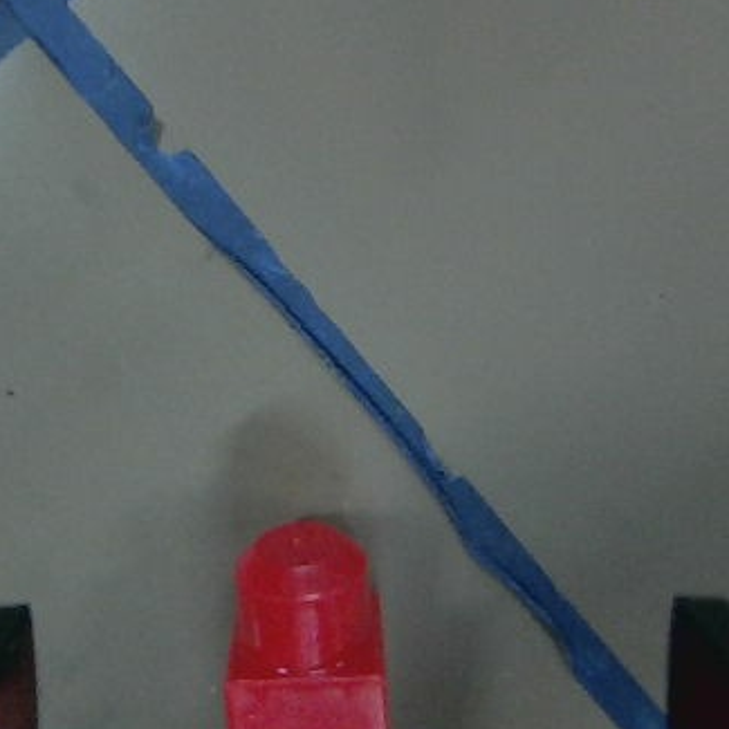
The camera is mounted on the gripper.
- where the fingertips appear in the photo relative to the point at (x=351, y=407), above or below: below
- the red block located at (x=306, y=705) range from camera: 0.196 meters
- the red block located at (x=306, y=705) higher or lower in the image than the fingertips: lower
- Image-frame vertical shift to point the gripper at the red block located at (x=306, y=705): down
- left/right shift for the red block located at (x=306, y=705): 0.005 meters left
